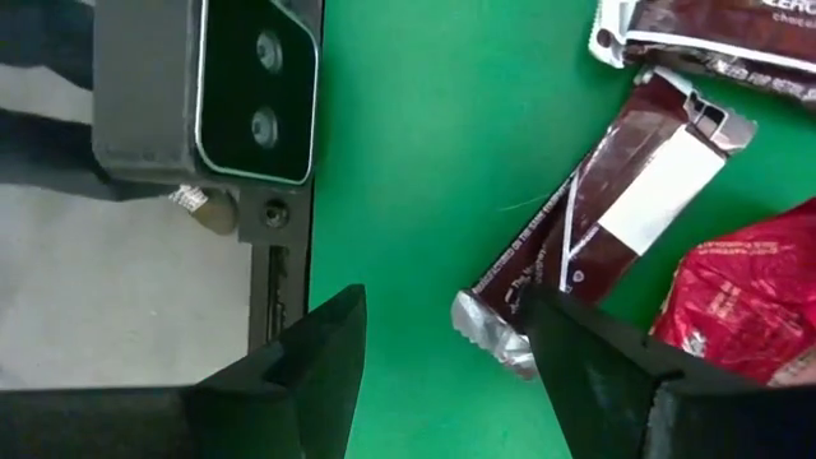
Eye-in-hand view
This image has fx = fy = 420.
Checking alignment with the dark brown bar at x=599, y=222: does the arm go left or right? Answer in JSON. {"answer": "right"}
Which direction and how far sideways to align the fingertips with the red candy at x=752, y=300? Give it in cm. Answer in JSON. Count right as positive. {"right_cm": 6.6}
